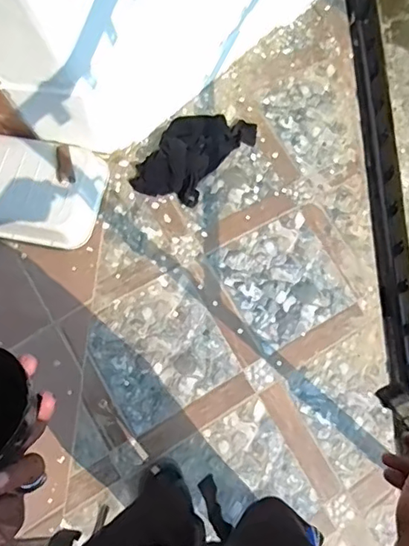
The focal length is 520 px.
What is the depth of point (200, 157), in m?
1.425
